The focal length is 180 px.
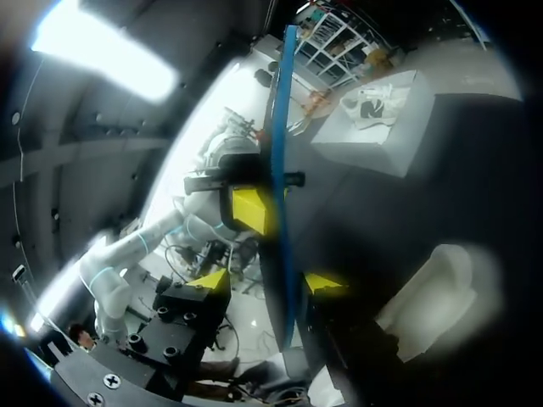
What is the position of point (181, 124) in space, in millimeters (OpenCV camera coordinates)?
(-2056, -1994, 3733)

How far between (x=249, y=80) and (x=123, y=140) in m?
3.397

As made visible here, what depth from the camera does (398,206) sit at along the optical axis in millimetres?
282

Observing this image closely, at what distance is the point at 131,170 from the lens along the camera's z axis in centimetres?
342.3

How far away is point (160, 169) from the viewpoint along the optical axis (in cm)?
388.1

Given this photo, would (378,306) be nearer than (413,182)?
Yes

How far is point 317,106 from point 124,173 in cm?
528.5

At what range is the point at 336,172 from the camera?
55.7 centimetres

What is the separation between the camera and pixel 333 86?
3.923 meters

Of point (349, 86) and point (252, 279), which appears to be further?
point (349, 86)

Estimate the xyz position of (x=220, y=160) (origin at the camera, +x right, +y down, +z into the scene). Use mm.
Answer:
(-55, -54, 205)

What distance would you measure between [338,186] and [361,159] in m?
0.121

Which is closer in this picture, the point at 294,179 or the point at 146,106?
the point at 294,179

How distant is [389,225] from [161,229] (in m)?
0.692

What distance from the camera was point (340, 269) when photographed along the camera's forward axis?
0.338 metres

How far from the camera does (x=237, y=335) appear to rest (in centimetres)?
179.3

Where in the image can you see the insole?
(437, 297)

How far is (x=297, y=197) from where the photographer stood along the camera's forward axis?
71.8 cm
